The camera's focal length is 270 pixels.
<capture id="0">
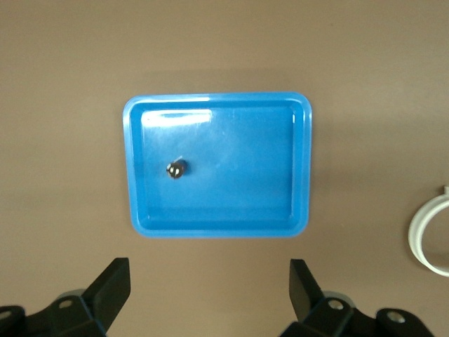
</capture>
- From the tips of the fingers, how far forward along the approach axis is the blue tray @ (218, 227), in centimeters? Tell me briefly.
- It's 35.5 centimetres.
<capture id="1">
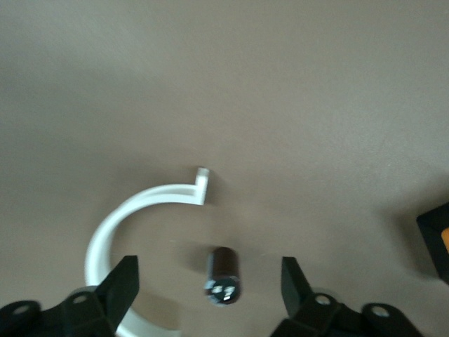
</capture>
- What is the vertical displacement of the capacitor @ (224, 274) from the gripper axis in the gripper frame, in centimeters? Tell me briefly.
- Target offset 2.4 centimetres down.
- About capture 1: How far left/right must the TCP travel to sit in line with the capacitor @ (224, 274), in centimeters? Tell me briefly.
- Roughly 0.9 centimetres to the right.
